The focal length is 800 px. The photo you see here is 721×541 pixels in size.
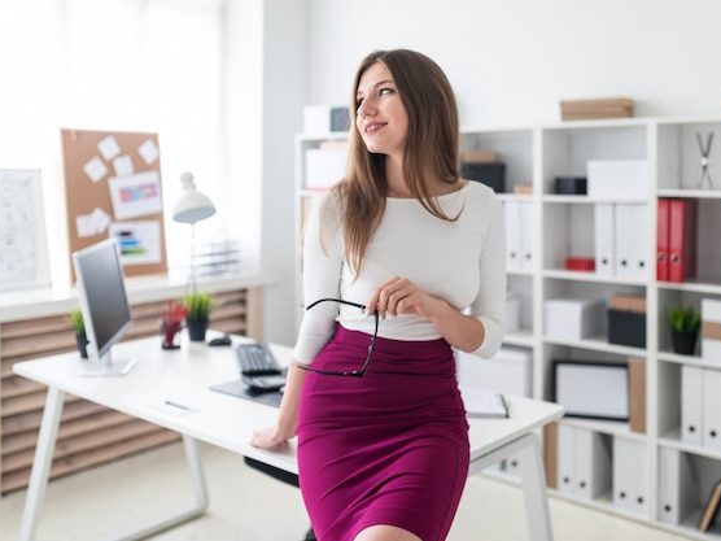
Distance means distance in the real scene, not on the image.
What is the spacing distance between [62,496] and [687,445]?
2.51 meters

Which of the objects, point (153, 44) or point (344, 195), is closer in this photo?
point (344, 195)

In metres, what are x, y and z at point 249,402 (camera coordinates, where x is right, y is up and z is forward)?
(-0.32, -0.38, 2.32)

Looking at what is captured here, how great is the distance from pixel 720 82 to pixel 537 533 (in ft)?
6.34

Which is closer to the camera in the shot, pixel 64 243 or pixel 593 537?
pixel 593 537

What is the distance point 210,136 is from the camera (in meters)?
4.39

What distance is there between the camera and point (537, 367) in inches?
135

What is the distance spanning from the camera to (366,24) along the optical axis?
13.8 ft

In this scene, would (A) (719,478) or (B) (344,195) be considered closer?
(B) (344,195)

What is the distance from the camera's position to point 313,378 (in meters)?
1.87

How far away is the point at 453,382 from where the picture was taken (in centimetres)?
186

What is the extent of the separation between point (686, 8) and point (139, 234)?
8.71 feet

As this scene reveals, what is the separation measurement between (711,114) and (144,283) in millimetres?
2572

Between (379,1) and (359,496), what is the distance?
313 centimetres

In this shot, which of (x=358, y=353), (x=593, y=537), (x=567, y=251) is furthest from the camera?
(x=567, y=251)

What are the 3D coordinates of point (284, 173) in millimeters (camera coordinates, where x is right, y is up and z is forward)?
(-420, 539, 4444)

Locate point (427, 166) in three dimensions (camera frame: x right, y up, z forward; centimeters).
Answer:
(16, 24, 187)

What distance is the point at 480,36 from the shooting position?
377cm

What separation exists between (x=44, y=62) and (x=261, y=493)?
2189mm

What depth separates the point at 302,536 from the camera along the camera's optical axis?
2999 mm

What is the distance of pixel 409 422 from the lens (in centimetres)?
175

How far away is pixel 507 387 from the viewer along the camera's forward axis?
351 cm

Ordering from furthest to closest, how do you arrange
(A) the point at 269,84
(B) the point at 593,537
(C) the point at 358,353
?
(A) the point at 269,84, (B) the point at 593,537, (C) the point at 358,353
